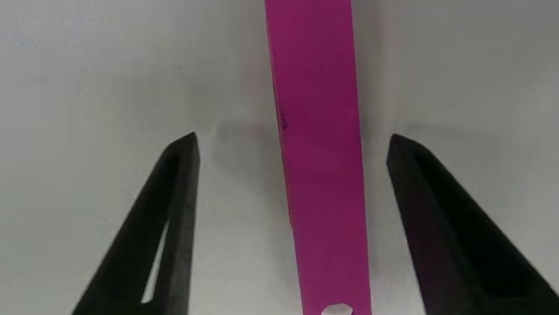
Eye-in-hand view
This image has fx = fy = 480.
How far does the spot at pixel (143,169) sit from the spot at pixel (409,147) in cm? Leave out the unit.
7.2
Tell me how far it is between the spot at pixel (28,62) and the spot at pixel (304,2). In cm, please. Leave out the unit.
7.3
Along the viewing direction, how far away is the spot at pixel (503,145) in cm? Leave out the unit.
13.4
